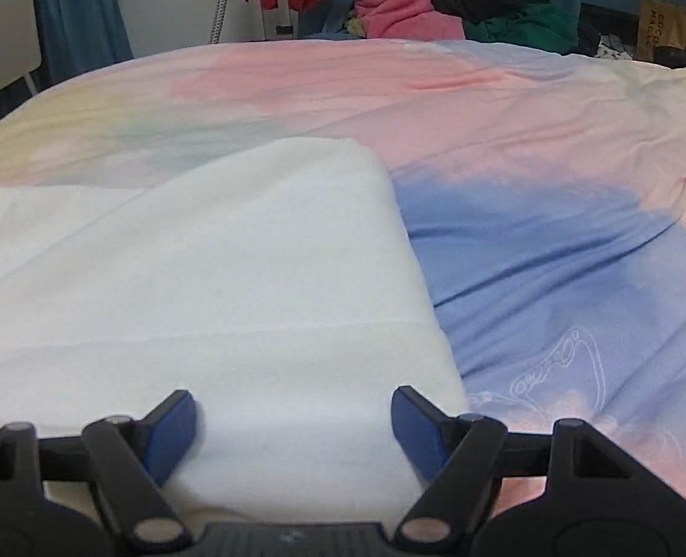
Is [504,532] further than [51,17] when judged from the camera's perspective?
No

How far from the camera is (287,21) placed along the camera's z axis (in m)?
1.165

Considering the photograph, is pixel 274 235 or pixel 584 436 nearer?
pixel 584 436

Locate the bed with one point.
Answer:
[562,144]

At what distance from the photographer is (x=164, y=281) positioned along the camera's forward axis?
16.2 cm

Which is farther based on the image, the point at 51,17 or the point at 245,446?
the point at 51,17

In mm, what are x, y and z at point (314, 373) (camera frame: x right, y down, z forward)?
(-8, 28, 134)

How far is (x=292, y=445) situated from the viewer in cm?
11.7

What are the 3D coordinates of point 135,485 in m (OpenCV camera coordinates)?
(-0.032, 0.032, 0.060)

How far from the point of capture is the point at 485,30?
109.7 cm

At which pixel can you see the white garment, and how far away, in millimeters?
(176,279), 162 millimeters

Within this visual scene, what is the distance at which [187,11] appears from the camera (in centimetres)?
147.6

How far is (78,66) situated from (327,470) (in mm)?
1937

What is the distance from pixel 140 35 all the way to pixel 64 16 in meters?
0.340

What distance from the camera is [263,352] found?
13.9 cm

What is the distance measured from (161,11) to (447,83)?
1.563 metres

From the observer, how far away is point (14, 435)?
0.063 meters

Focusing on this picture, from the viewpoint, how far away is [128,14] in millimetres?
1470

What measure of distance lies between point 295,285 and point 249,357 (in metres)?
0.033
